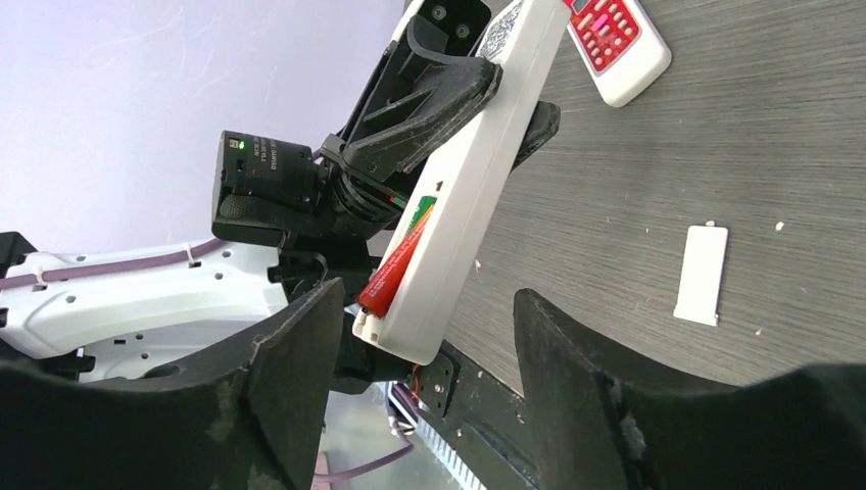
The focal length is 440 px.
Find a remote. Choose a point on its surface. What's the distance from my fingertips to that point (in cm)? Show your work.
Where the fingertips would meet: pixel (426, 296), depth ≈ 14.9 cm
Remote: pixel (623, 50), depth ≈ 33.0 cm
Forward = object depth - fingertip depth = 33.0 - 14.9 = 18.1 cm
Right of the fingertips ≈ 14.4 cm
Down from the fingertips ≈ -16.4 cm
Distance = sqrt(forward^2 + right^2 + down^2) = sqrt(18.1^2 + 14.4^2 + (-16.4)^2) = 28.4 cm
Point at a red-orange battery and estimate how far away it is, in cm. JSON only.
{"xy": [377, 295], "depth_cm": 14.2}
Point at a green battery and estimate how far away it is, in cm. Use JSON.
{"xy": [428, 199], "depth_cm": 15.8}
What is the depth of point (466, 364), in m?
0.480
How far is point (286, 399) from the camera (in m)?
0.089
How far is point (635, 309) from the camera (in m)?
0.319
